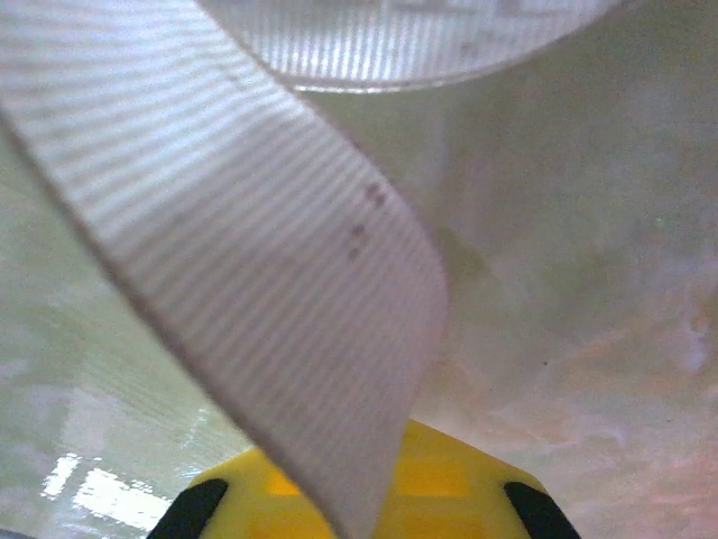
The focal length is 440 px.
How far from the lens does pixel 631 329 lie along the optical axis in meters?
0.079

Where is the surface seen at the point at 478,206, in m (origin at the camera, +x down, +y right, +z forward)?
(-0.009, 0.016, 0.060)

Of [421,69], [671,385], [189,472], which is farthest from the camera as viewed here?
[189,472]

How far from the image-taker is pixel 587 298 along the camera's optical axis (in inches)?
2.88

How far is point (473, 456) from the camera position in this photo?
0.231ft

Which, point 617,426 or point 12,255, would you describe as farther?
point 617,426

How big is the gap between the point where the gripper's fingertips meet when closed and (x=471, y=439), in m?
0.030

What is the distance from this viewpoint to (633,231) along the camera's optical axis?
6.4 cm

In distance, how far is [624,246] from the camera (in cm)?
6.6

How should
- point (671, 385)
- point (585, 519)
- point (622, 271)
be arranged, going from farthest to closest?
1. point (585, 519)
2. point (671, 385)
3. point (622, 271)

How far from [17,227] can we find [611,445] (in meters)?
0.131

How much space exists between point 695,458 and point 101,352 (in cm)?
14.5

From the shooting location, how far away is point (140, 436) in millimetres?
100

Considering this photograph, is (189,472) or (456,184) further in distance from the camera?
(189,472)

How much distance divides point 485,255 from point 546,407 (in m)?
0.049

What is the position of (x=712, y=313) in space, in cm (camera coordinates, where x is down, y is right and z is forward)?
(0.8, 6.2, 7.7)

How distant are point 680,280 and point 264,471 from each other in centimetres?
7.3

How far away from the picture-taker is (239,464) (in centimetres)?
6.9

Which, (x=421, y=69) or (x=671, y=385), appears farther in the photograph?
(x=671, y=385)

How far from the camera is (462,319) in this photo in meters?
0.076

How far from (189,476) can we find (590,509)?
123 millimetres

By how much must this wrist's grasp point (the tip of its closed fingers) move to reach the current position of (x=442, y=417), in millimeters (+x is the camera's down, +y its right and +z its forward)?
(3, 17, 2)

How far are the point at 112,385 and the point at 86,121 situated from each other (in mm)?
60

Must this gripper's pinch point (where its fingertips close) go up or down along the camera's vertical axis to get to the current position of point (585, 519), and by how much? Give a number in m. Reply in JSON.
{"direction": "down", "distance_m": 0.053}

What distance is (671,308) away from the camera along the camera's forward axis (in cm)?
7.5

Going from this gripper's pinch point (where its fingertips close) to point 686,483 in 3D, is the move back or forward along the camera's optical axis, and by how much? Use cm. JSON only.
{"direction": "forward", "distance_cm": 3.1}

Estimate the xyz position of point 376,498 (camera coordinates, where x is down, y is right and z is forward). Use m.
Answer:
(0.031, 0.002, 0.060)
